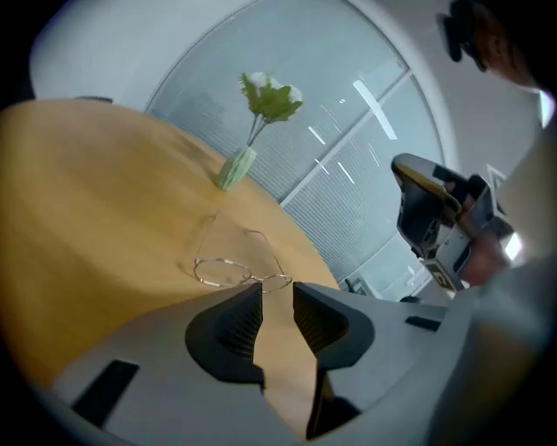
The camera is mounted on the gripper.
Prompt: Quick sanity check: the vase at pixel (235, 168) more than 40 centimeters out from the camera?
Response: no

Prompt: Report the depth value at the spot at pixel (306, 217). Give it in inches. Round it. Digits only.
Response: 35

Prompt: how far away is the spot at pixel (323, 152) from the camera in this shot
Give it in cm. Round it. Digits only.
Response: 71

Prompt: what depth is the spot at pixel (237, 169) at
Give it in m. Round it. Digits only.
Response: 0.28

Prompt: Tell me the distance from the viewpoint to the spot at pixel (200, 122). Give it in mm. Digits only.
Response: 569

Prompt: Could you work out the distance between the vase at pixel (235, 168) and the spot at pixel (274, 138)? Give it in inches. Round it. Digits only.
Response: 20

